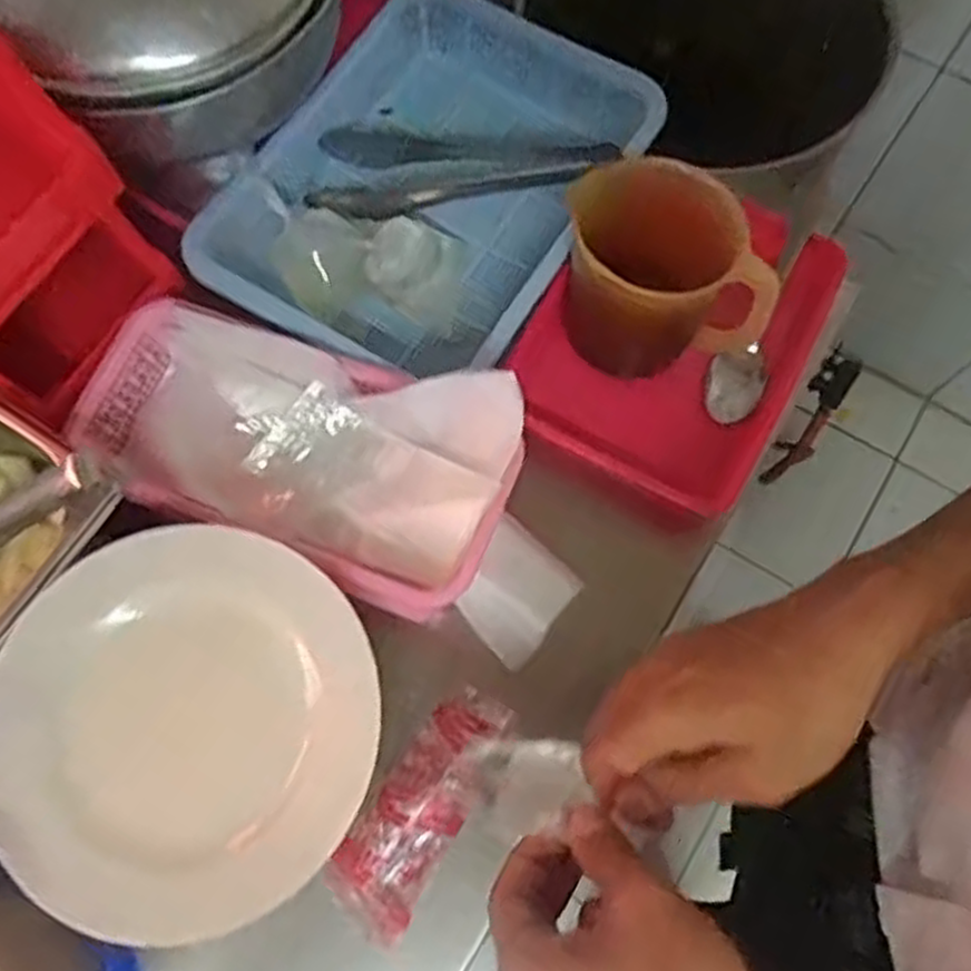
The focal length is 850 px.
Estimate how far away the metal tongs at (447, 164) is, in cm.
60.9
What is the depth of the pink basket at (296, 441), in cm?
52.8
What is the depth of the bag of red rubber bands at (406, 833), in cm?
49.6
